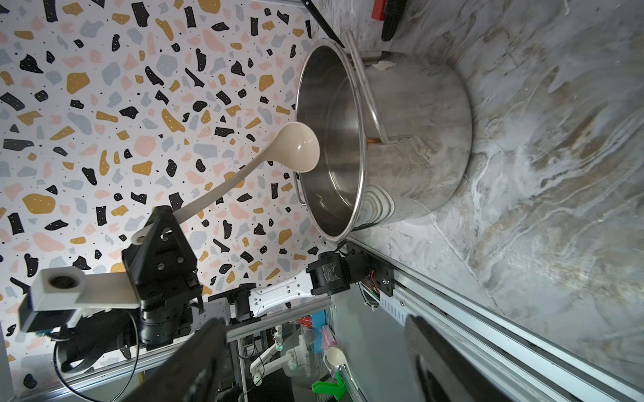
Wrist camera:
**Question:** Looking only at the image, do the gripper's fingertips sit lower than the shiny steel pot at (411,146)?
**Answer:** Yes.

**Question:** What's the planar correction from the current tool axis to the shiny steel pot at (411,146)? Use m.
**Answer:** I'd say 0.104 m right and 0.024 m up.

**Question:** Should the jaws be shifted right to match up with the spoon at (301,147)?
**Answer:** No.

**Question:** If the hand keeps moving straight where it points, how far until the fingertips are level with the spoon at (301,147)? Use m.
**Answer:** Roughly 0.283 m.

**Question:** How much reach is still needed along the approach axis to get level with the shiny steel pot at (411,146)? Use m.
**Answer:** 0.192 m from the fingertips.

